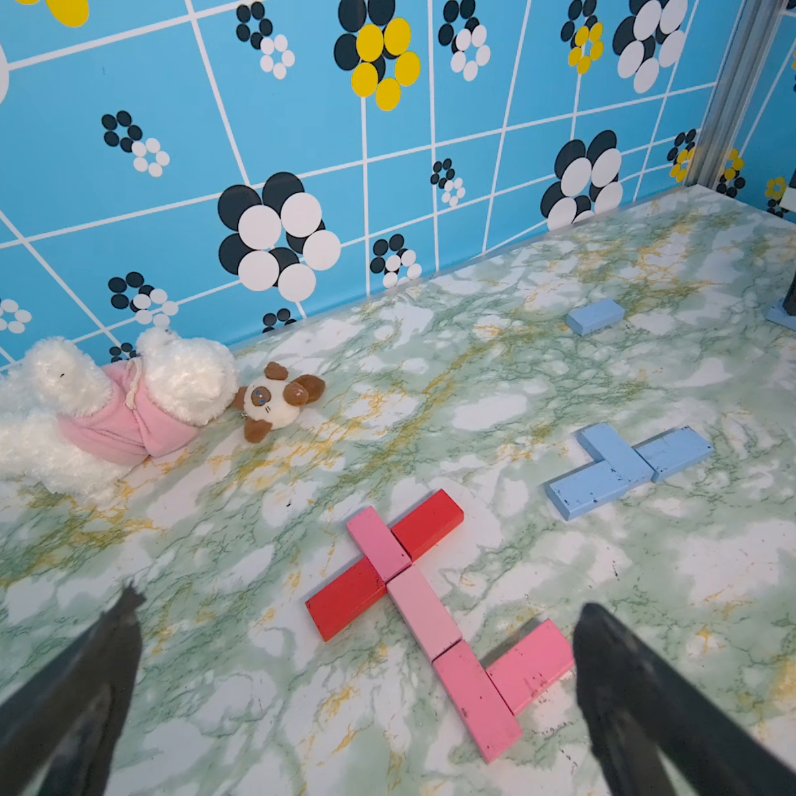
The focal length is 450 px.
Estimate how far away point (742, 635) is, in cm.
31.8
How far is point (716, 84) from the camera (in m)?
0.717
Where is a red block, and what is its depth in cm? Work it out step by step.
Position in the image: (428, 525)
Edge pixels: (402, 545), (455, 503)
Size in the image = √((455 - 402)² + (545 - 503)²) = 68 px
True size ≈ 6.0 cm
Depth = focal length · true size / size in the image = 450 · 6.0 / 68 = 39.7 cm
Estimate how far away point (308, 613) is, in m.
0.369
